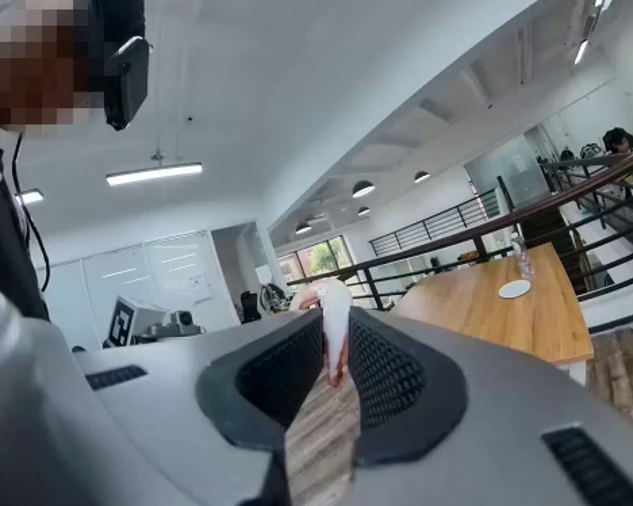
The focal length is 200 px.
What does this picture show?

It shows a gripper's view of a bright, white-walled indoor workspace, with a white and pinkish object between its black fingers.

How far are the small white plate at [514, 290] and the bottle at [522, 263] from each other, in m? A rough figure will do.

About 0.1 meters

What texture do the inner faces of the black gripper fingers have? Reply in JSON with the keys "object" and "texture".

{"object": "black gripper fingers", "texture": "a grid of small raised bumps"}

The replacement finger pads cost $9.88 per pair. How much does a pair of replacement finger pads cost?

$9.88 per pair

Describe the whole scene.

A gripper with two black fingers on a grey body is seen up close, with a white and pinkish object between the fingers. Behind it is a bright indoor space with white walls, hanging lights, a dark railing and a wooden table. Part of a person, with the skin pixelated, is at the upper left.

